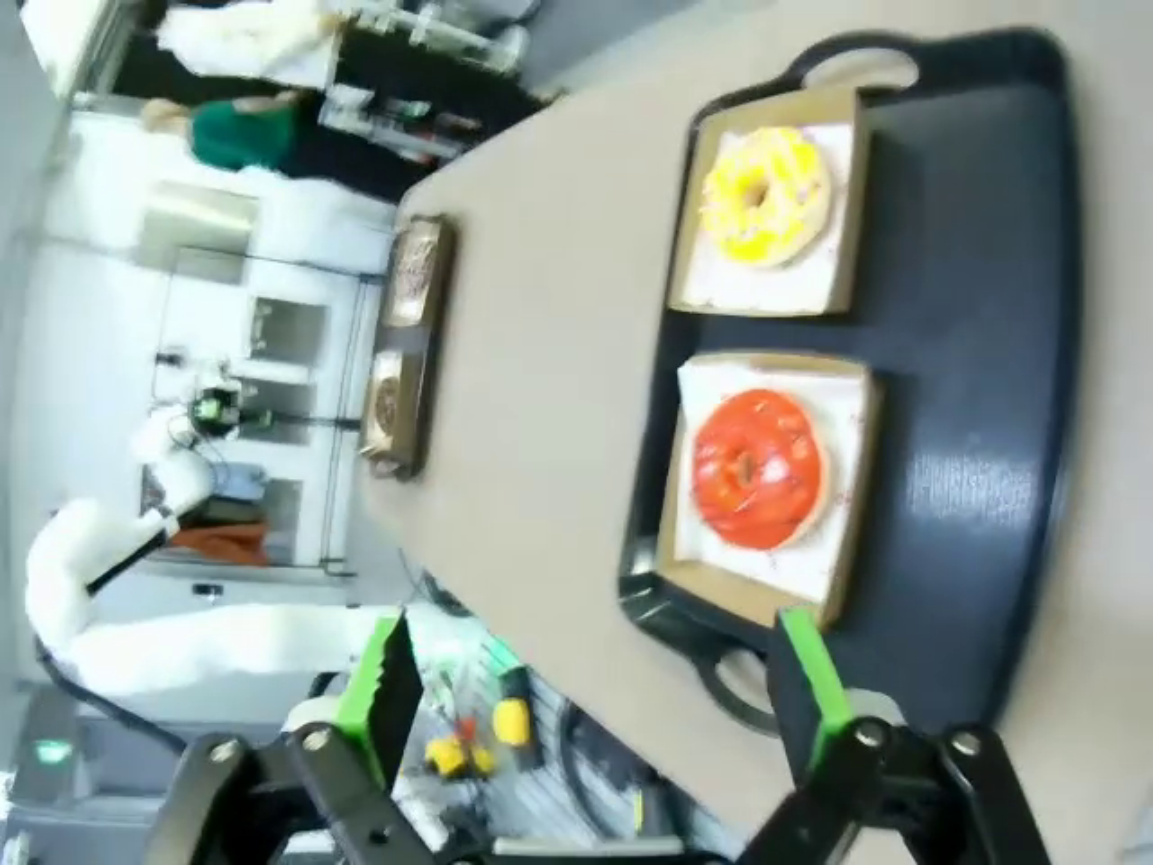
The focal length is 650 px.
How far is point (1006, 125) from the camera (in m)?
0.264
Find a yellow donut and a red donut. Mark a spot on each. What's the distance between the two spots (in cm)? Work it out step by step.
Yellow donut: at (770, 184), depth ≈ 35.8 cm
Red donut: at (759, 460), depth ≈ 34.7 cm
Difference in the image plane ≈ 16.4 cm
Depth difference = 35.8 − 34.7 = 1.1 cm
Total distance = √(difference in the image plane² + depth difference²) = √(16.4² + 1.1²) = 16.4 cm
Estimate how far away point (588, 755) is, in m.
0.734
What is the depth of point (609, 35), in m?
2.196
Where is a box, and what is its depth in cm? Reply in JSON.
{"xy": [811, 283], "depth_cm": 34.7}
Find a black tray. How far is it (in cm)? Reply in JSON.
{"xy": [962, 319], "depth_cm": 28.8}
